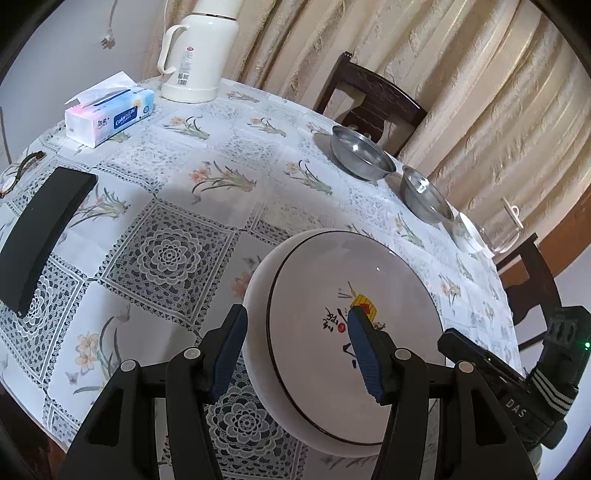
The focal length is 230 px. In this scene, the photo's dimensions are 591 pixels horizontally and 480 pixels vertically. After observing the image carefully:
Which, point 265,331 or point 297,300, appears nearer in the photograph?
point 265,331

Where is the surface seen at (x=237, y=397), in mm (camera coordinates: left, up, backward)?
(42, -104, -133)

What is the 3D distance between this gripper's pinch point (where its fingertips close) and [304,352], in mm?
37

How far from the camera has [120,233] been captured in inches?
6.18

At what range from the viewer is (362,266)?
210mm

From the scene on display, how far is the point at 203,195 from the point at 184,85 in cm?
28.1

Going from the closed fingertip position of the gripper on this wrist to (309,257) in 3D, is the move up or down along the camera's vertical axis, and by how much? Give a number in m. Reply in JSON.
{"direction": "up", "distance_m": 0.029}

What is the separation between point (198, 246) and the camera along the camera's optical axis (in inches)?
7.38

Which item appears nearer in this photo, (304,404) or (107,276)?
(304,404)

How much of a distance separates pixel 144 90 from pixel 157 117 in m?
0.056

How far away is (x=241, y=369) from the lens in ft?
0.482

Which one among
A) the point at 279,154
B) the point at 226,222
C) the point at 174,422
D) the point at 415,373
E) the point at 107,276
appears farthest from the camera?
the point at 279,154

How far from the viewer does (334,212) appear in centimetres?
30.2

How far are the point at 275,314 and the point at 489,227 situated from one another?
48.62 inches

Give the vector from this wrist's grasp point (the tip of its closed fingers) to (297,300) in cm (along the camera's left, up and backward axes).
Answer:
(-0.1, -0.1, -3.1)

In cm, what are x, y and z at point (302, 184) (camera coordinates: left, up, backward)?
(-0.8, 9.2, -30.9)

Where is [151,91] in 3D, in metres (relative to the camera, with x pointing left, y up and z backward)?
(0.223, 0.246, -0.233)

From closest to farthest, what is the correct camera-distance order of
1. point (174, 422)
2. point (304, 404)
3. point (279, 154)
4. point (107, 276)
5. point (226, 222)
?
point (174, 422) → point (304, 404) → point (107, 276) → point (226, 222) → point (279, 154)

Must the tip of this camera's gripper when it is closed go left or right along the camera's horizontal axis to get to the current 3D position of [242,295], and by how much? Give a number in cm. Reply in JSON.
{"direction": "left", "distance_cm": 4.4}

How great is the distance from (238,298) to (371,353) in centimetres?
12.3

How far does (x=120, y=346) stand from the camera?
0.374 feet

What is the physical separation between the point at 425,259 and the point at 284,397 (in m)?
0.340

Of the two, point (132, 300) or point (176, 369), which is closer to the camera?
point (176, 369)

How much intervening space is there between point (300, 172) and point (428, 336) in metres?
0.274

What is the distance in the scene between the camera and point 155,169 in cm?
21.2

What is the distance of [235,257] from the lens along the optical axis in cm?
19.8

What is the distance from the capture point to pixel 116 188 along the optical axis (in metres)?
0.176
